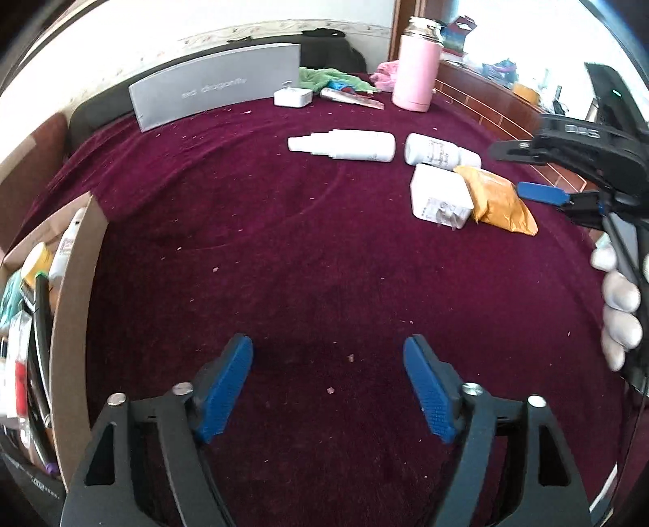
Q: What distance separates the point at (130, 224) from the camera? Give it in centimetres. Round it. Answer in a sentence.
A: The point at (130, 224) lies at roughly 16 centimetres from the camera.
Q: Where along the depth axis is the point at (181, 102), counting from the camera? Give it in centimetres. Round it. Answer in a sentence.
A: Seen from the camera, the point at (181, 102) lies at a depth of 27 centimetres.
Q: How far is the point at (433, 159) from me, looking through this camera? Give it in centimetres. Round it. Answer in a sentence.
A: The range from the camera to the point at (433, 159) is 20 centimetres.
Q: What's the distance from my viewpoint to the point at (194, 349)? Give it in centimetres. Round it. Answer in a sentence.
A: From the viewpoint of this photo, the point at (194, 349) is 11 centimetres away.
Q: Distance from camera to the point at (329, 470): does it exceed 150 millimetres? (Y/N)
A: N
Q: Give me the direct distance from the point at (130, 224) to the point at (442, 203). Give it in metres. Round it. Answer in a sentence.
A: The actual distance between the point at (130, 224) and the point at (442, 203) is close to 0.25 metres.
